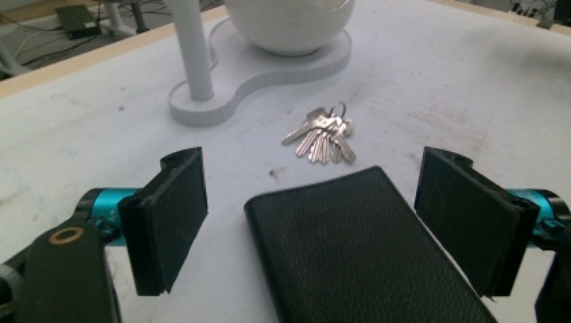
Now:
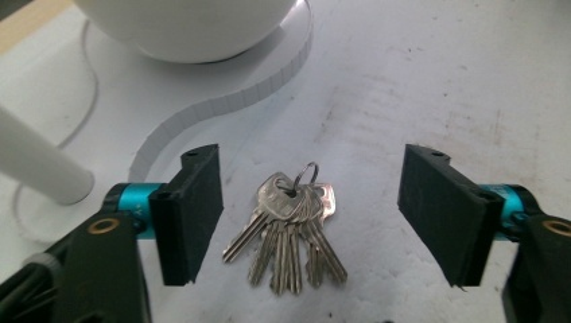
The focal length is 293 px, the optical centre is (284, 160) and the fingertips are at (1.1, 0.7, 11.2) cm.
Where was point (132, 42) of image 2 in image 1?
[247, 30]
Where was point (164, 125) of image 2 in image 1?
[256, 79]
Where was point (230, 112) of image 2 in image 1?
[293, 83]
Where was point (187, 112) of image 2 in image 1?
[269, 76]
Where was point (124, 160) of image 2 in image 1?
[231, 90]
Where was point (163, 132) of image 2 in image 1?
[254, 83]
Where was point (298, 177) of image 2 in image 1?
[332, 108]
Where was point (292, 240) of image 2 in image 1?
[324, 140]
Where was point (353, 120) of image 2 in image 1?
[370, 98]
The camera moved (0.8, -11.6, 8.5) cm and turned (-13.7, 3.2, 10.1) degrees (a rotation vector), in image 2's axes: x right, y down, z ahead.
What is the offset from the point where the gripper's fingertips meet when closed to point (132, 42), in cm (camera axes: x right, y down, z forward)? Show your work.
Same point in image 1: (247, 30)
Lens distortion: small
With the camera's turn undone = (247, 30) rotated by (13.7, -3.2, -10.1) degrees = (191, -56)
Shift in y = -56 − 42 = -98 px
Pixels from centre = -56 − 160 = -216 px
Depth = (focal length × move down − pixels from centre × move ahead) ÷ shift = (293 × (-11.6) − (-216) × 8.5) ÷ (-98) = (-3398.8 − (-1836)) ÷ (-98) = -1562.8 ÷ (-98) = 15.9 cm
Right of the camera = (x − centre x) × depth ÷ focal length = (132 − 284) × 15.9 ÷ 293 = -8.2 cm
Down from the camera = (y − centre y) × depth ÷ focal length = (42 − 160) × 15.9 ÷ 293 = -6.4 cm
Offset = (right, down, depth) − fingertips = (-8.2, -6.4, 15.9) − (1.1, 0.7, 11.2) = (-9.3, -7.1, 4.7) cm
Between the fingers? no
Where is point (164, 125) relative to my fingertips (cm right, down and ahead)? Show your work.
Same point in image 1: (256, 79)
Lens distortion: small
With the camera's turn undone = (256, 79) rotated by (13.7, -3.2, -10.1) degrees = (214, 5)
Shift in y = 5 − 125 = -120 px
Pixels from centre = 5 − 160 = -155 px
Depth = (focal length × move down − pixels from centre × move ahead) ÷ shift = (293 × (-11.6) − (-155) × 8.5) ÷ (-120) = (-3398.8 − (-1317.5)) ÷ (-120) = -2081.3 ÷ (-120) = 17.3 cm
Right of the camera = (x − centre x) × depth ÷ focal length = (164 − 284) × 17.3 ÷ 293 = -7.1 cm
Down from the camera = (y − centre y) × depth ÷ focal length = (125 − 160) × 17.3 ÷ 293 = -2.1 cm
Offset = (right, down, depth) − fingertips = (-7.1, -2.1, 17.3) − (1.1, 0.7, 11.2) = (-8.2, -2.8, 6.1) cm
Between the fingers? no
